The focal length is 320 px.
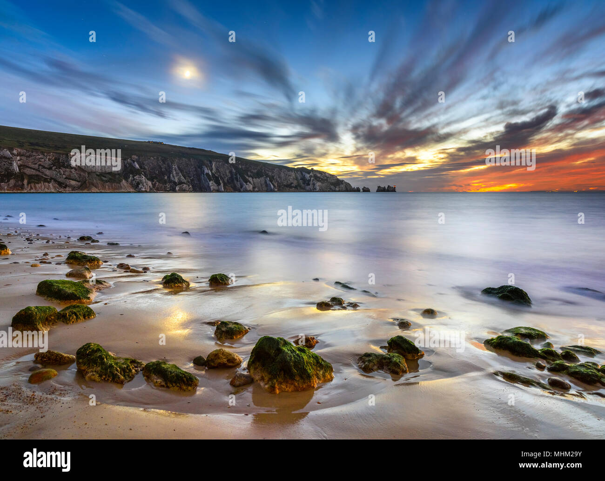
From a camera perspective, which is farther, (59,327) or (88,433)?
(59,327)

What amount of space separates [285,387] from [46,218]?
3843 cm

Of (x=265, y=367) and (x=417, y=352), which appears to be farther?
(x=417, y=352)

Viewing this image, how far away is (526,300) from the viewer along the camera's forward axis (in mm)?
8383

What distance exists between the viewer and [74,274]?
788 centimetres

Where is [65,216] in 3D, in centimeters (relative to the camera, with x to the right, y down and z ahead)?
(-2602, -263, 3481)

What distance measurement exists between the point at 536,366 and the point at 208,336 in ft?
16.5

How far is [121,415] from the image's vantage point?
9.77 feet

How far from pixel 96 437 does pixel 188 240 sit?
57.6 feet

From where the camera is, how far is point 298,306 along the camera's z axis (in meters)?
7.17

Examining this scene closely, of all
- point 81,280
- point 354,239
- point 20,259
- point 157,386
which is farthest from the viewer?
point 354,239

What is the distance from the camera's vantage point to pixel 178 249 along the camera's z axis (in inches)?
608

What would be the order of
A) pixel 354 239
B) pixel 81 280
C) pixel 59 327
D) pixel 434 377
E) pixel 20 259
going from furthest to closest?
pixel 354 239 → pixel 20 259 → pixel 81 280 → pixel 59 327 → pixel 434 377

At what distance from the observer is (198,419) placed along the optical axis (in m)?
3.02

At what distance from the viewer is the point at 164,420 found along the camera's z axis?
9.69 ft

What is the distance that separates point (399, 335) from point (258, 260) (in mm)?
9384

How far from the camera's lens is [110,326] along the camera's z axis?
5.21 metres

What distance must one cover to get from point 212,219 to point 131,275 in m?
27.1

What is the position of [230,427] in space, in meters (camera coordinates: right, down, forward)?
(-0.67, 1.74, 2.94)

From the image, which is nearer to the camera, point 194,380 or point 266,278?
point 194,380

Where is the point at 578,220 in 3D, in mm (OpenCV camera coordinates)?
(29852, -2192, 34281)

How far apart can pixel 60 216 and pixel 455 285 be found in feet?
130

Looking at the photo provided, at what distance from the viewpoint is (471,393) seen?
3.84m
